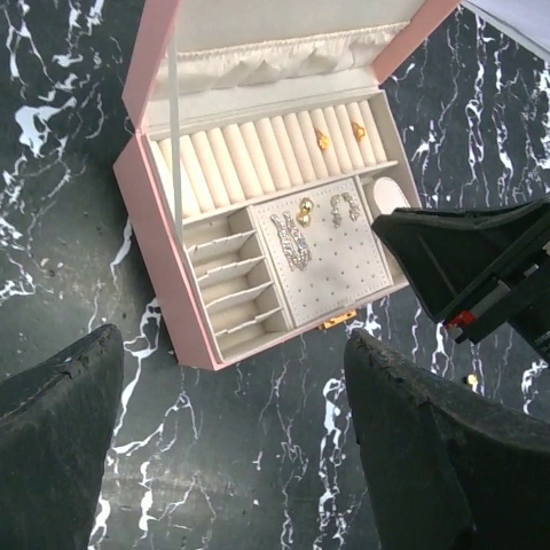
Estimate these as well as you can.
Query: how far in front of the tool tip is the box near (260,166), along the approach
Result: 23.1cm
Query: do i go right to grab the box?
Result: yes
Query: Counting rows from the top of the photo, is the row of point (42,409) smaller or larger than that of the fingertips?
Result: larger
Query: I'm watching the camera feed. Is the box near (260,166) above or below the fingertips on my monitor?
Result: above
